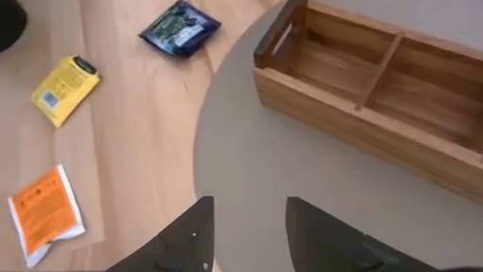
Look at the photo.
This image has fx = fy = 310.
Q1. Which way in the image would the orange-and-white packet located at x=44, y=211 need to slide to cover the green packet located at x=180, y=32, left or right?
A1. right

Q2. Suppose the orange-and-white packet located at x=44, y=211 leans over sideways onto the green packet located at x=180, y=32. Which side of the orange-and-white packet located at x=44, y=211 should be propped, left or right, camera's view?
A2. right

